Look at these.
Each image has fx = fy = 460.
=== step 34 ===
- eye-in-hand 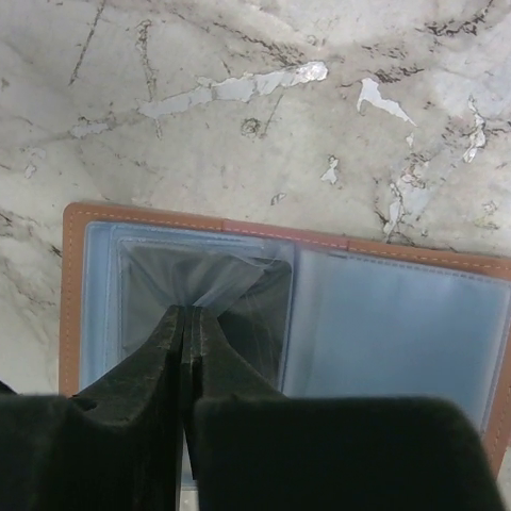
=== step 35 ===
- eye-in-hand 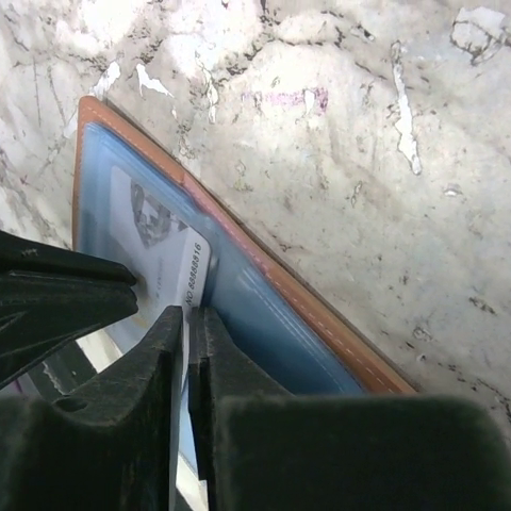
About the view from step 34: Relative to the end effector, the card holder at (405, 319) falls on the right.
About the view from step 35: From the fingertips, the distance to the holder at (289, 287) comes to 42 millimeters.
